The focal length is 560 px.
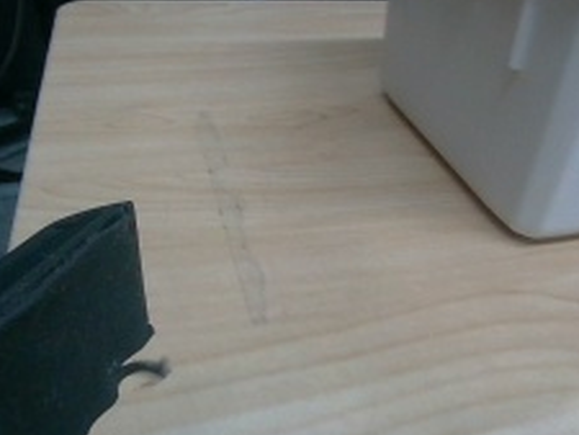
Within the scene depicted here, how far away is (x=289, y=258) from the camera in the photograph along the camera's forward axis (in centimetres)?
21.6

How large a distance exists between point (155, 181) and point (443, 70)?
5.50 inches

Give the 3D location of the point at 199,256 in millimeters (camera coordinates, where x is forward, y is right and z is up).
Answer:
(216, -33, -14)

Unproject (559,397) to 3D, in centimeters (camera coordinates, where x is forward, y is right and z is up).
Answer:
(16.7, 8.5, -5.7)

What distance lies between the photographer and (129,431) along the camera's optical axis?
0.16 meters

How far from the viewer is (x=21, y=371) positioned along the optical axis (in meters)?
0.07

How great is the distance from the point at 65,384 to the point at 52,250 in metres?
0.02

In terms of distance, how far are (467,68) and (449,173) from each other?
0.06 meters

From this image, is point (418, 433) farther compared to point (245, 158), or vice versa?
point (245, 158)

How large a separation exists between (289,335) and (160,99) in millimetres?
179

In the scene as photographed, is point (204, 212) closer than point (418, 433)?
No

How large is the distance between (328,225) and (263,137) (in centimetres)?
7.5

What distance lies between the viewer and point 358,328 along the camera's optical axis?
0.621 feet

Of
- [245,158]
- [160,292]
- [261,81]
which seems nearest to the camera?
[160,292]

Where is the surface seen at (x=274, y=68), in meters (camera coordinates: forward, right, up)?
(0.354, -0.009, 0.094)

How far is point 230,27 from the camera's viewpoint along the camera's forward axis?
0.41 metres

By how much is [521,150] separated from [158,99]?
0.644 feet

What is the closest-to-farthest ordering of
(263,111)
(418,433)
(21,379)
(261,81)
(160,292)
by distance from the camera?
(21,379) < (418,433) < (160,292) < (263,111) < (261,81)

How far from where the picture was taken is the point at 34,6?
4.390 feet

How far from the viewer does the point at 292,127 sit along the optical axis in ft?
0.97

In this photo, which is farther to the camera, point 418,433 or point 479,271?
point 479,271

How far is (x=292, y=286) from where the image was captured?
204 mm

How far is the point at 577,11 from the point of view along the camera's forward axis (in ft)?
0.55
